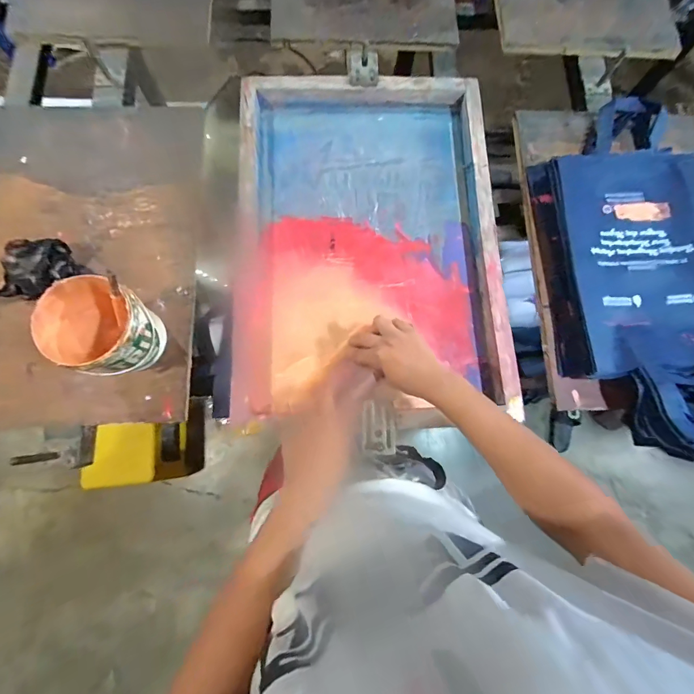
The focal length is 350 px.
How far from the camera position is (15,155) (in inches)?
26.28

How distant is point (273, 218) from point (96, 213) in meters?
0.324

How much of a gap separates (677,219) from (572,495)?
0.580m

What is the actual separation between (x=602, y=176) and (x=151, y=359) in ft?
2.959

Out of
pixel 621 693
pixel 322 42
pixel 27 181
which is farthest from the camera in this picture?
pixel 322 42

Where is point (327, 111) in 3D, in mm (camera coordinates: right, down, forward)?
(-39, -464, 684)

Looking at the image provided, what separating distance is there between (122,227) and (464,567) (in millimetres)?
734

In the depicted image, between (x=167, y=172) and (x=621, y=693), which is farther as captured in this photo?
(x=167, y=172)

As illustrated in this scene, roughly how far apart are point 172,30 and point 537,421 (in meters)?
1.757

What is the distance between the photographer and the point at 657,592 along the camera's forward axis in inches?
10.56

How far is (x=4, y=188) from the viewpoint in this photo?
2.130 ft

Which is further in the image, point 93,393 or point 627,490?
point 627,490

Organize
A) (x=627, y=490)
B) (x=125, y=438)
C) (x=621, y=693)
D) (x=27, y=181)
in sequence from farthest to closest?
1. (x=627, y=490)
2. (x=125, y=438)
3. (x=27, y=181)
4. (x=621, y=693)

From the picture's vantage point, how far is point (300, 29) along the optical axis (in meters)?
0.753

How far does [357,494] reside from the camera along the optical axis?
42.1 centimetres

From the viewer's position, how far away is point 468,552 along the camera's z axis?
31.4 centimetres

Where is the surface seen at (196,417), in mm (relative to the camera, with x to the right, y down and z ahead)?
(-616, 289, 1422)

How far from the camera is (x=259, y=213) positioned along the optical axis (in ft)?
2.076

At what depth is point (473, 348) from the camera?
1.944 feet

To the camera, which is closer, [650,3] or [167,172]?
[167,172]

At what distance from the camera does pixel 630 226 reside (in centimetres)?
64.7

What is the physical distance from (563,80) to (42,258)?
1046 mm

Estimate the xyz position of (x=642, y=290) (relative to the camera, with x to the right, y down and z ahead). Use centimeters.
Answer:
(52.7, -10.2, 61.9)
